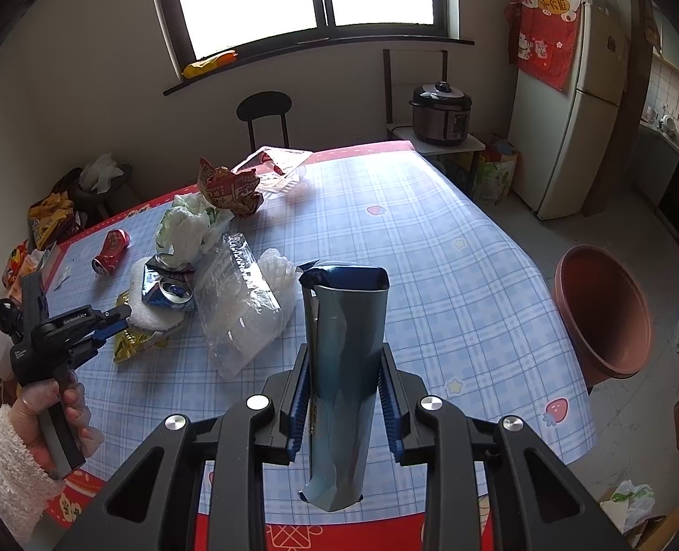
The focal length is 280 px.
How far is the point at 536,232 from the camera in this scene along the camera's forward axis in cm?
128.9

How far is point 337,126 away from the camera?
4.245 ft

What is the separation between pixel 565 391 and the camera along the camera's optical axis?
188mm

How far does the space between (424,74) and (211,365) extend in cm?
154.1

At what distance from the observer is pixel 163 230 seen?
344 mm

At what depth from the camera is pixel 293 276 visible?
0.305 metres

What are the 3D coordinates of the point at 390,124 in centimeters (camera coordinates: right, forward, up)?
(27.2, 131.9, 81.6)

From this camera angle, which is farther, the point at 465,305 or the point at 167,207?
the point at 167,207

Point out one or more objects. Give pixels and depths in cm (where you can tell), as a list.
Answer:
- clear tray [277,165]
- red snack wrapper [229,188]: 37.4 cm
- brown plastic basin [601,314]
- black stool [263,111]: 97.3 cm
- blue foil bag [344,363]: 9.5 cm
- table [434,260]: 35.2 cm

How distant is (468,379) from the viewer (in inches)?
9.89

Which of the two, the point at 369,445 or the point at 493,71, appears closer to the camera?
the point at 369,445

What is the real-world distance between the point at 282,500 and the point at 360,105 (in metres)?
1.498

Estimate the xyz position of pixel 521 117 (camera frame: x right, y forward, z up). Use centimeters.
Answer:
(104.3, 114.6, 91.7)

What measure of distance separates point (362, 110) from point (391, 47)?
0.381 m

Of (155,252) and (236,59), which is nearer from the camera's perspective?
(155,252)

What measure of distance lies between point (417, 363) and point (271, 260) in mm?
198

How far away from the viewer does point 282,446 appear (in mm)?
62

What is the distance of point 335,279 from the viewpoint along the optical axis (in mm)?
105
